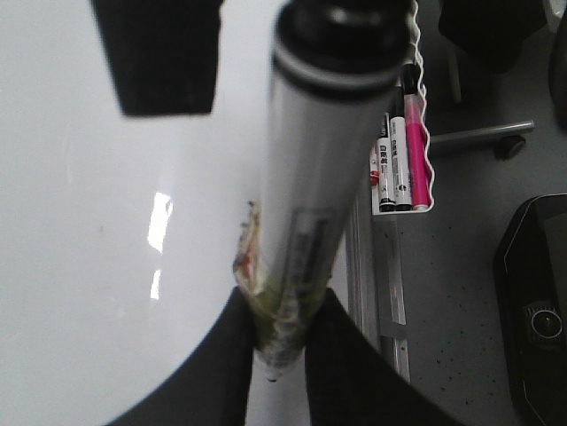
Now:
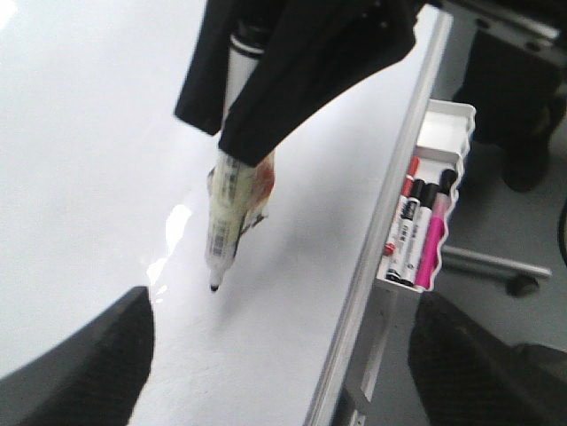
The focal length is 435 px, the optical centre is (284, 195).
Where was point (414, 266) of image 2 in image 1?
[406, 186]
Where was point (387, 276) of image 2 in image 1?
[382, 208]
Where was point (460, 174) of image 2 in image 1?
[421, 66]
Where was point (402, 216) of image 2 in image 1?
[376, 137]
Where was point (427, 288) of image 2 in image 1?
[428, 205]
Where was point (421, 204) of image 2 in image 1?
[391, 116]
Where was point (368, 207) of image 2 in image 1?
hidden
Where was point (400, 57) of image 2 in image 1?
moved
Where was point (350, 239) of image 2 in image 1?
hidden
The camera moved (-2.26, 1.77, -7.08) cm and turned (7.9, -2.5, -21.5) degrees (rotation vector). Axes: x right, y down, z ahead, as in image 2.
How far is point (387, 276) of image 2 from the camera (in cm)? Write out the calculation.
In image 1: (382, 208)
Lens distortion: small
Without the rotation = (382, 208) rotated by (-7.9, 2.5, 21.5) degrees = (381, 308)
Parallax in y = 308 - 276 = 32 px
Pixels from centre = 308 - 195 = 113 px
Depth = (focal length × move down - pixels from centre × move ahead) / parallax = (435 × 1.77 - 113 × (-7.08)) / 32 = (769.95 - (-800.04)) / 32 = 1569.99 / 32 = 49.1 cm
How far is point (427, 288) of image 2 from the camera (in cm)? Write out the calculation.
In image 1: (428, 205)
Lens distortion: small
Without the rotation = (428, 205) rotated by (-7.9, 2.5, 21.5) degrees = (427, 323)
Parallax in y = 323 - 288 = 35 px
Pixels from centre = 323 - 195 = 128 px
Depth = (focal length × move down - pixels from centre × move ahead) / parallax = (435 × 1.77 - 128 × (-7.08)) / 35 = (769.95 - (-906.24)) / 35 = 1676.19 / 35 = 47.9 cm
